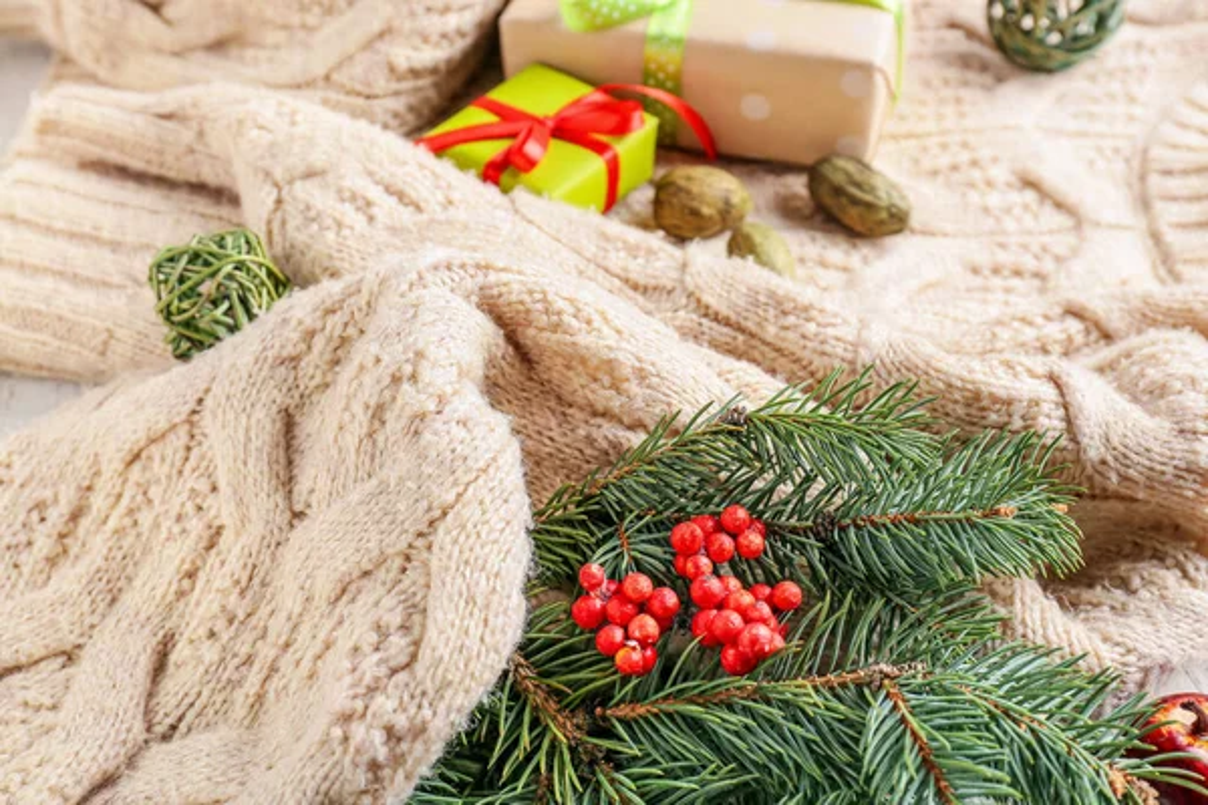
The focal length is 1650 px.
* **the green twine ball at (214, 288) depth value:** 54.4 centimetres
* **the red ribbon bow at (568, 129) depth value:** 64.3 centimetres
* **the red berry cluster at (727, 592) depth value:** 45.0 centimetres
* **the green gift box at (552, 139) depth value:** 64.3 centimetres
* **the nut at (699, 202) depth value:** 62.8 centimetres
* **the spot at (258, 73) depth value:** 66.4 centimetres
